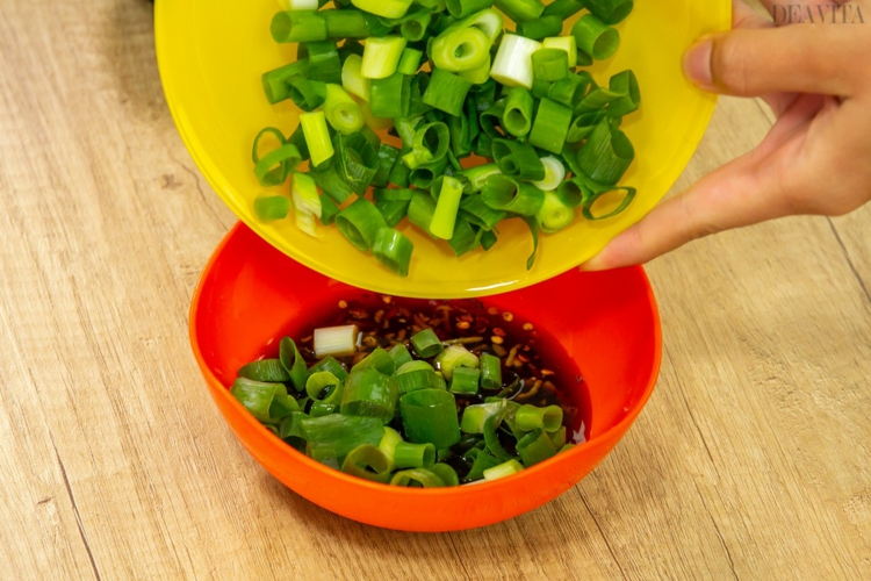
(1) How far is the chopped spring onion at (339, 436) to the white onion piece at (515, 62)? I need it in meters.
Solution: roughly 0.12 m
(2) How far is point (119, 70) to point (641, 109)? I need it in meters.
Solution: roughly 0.23 m
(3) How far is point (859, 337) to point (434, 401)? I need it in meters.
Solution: roughly 0.16 m
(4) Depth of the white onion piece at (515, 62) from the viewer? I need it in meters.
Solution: roughly 0.41 m
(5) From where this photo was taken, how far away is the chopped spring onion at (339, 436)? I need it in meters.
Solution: roughly 0.40 m
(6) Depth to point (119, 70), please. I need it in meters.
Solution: roughly 0.54 m
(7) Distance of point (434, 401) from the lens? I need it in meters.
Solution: roughly 0.41 m
